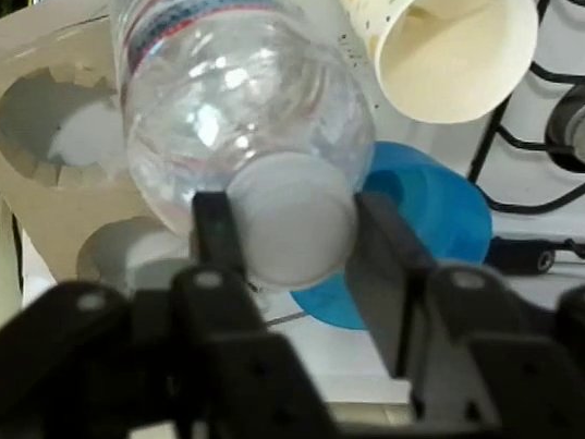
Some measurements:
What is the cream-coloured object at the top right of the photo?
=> A paper cup
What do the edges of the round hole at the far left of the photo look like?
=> They are jagged, with small tooth-like cardboard flaps around the rim.
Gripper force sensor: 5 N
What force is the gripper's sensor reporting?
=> The gripper's force sensor is reporting 5 N.
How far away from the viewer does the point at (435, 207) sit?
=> Approx. 50.6 centimeters.
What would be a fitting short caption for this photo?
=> Robot gripper at a clear bottle's cap
